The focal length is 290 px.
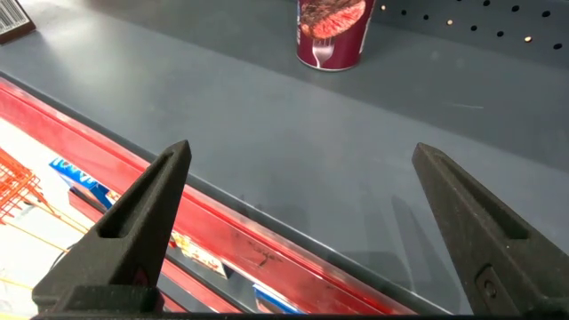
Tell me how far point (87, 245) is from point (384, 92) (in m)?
0.227

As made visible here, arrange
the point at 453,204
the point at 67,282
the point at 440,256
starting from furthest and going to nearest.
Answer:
the point at 440,256 → the point at 453,204 → the point at 67,282

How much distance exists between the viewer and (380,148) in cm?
20.4

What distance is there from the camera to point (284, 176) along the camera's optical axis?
0.191 metres

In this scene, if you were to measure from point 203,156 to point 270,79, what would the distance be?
0.314ft

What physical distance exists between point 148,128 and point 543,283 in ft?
0.750

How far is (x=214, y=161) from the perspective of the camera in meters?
0.199

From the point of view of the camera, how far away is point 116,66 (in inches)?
10.55

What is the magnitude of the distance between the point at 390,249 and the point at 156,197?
0.415ft

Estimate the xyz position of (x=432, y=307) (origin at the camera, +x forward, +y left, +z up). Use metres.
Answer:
(0.144, -0.074, -0.074)

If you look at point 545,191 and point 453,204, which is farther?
point 545,191

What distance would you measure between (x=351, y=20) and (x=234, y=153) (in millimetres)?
140

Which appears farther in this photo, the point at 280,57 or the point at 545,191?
the point at 280,57

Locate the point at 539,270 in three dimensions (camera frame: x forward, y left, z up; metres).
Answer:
(0.068, -0.060, -0.026)

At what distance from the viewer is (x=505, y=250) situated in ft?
0.240

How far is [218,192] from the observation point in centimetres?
18.5

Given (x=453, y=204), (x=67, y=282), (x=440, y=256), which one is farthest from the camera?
(x=440, y=256)

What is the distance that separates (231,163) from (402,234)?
0.115 metres

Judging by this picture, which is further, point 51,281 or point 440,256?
point 440,256

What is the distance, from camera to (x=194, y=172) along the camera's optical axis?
0.638 ft

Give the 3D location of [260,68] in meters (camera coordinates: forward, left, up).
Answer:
(0.261, 0.020, 0.081)

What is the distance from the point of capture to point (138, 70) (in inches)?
10.38

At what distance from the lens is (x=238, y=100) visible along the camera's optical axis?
0.236 m
